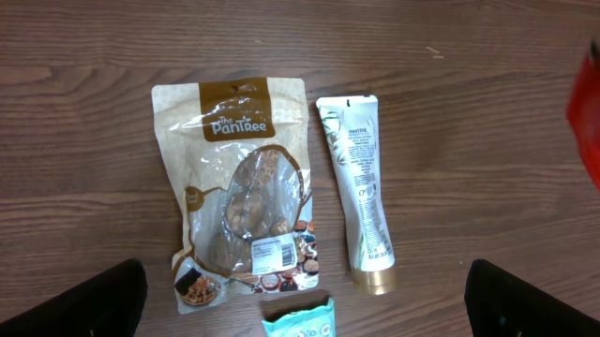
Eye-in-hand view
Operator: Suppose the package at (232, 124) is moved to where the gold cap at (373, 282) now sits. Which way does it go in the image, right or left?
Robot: Right
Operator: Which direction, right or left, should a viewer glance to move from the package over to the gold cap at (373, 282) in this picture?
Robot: Right
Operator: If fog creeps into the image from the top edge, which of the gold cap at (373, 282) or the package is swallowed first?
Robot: The package
